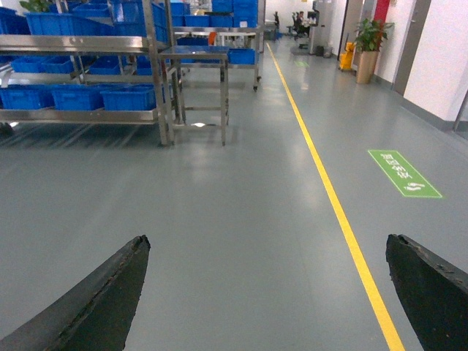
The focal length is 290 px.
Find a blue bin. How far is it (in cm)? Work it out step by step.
Pixel: (135, 98)
Edges: (103, 97), (155, 97)
Apparent span = 155 − 103 = 52 px
True span ≈ 40.5 cm
Distance = focal length × true span / apparent span = 290 × 40.5 / 52 = 225.9 cm
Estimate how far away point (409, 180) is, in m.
2.145
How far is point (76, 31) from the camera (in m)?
2.156
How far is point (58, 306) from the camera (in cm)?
6.7
